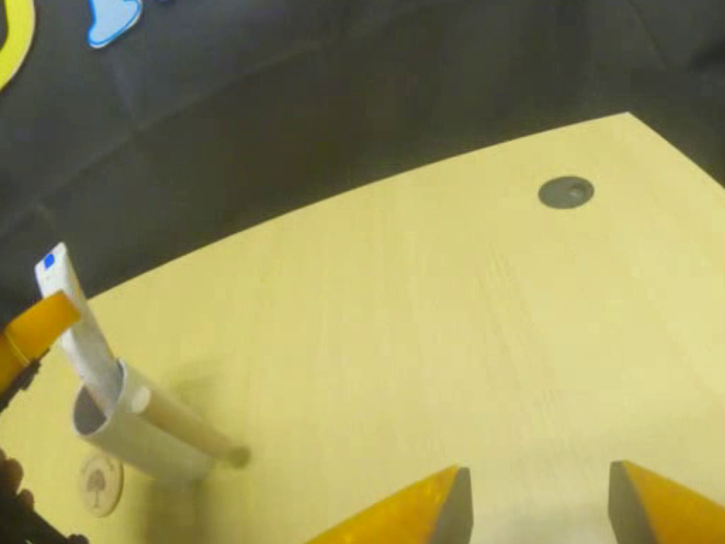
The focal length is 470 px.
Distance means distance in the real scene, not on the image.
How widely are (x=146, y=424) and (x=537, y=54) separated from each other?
62.6 centimetres

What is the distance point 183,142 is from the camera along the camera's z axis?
2.106ft

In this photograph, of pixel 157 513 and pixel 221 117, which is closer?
pixel 157 513

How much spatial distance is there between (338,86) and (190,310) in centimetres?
36.3

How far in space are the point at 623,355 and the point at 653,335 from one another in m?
0.029

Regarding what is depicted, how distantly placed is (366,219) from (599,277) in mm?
272

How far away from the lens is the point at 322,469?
305 mm

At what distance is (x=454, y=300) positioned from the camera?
37.6cm

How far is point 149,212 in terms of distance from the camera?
28.71 inches

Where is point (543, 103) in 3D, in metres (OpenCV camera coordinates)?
(0.230, -0.270, 0.571)

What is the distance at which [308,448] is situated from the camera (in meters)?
0.324

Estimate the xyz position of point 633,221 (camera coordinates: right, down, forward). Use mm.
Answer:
(238, -57, 363)

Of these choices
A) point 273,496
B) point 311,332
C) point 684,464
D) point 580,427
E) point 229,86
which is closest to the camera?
point 684,464

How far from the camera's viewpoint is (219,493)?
326mm

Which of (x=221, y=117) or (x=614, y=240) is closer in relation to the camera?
(x=614, y=240)

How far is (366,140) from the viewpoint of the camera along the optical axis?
2.063 feet

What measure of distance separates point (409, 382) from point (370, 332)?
0.228 feet

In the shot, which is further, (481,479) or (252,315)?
(252,315)

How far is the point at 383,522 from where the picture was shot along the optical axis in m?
0.109

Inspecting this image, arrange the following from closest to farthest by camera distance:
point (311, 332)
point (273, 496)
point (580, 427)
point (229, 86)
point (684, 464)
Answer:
point (684, 464)
point (580, 427)
point (273, 496)
point (311, 332)
point (229, 86)

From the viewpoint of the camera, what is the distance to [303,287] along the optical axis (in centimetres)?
47.5

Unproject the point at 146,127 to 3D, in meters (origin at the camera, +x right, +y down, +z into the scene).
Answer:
(-0.351, -0.246, 0.629)

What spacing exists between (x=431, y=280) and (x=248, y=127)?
0.398 m
